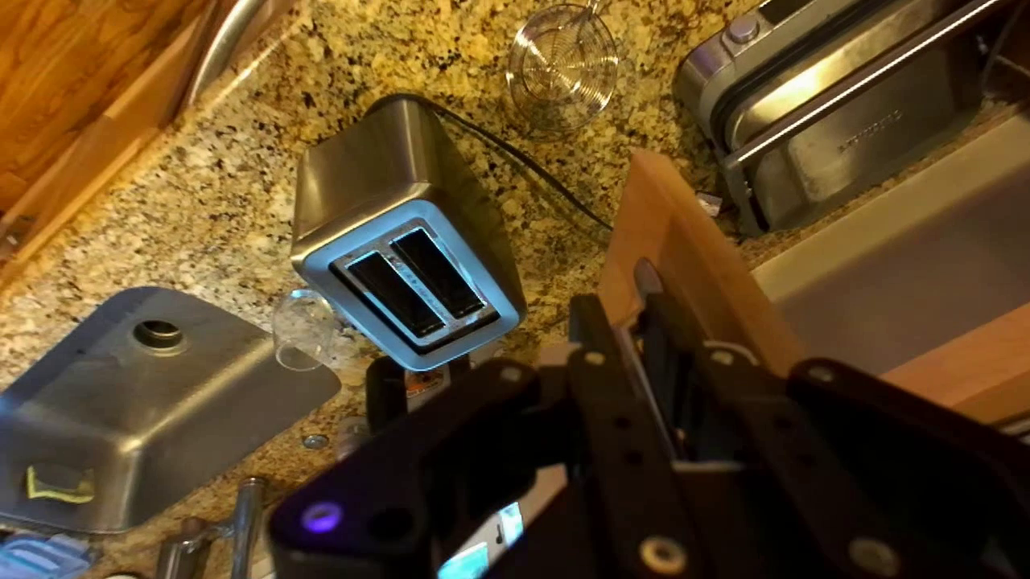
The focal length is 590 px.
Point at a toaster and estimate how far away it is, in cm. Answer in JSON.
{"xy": [402, 252], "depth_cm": 63.1}
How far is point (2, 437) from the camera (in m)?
1.234
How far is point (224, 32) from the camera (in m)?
0.712
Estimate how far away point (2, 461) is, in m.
1.215
